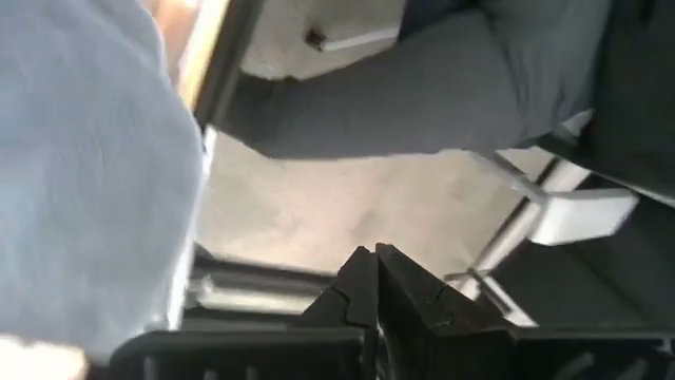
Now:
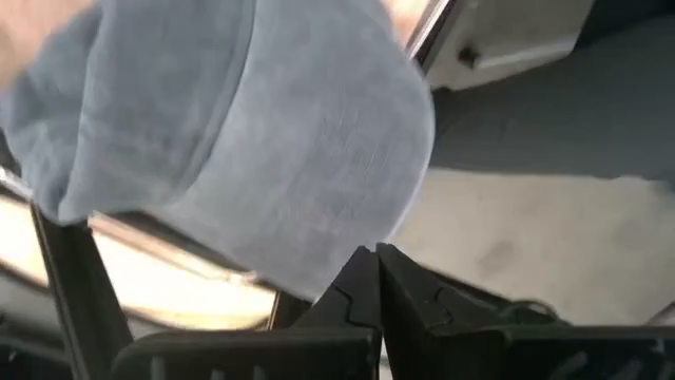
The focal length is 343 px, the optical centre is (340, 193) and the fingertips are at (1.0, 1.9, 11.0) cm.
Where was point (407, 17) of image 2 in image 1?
[173, 13]
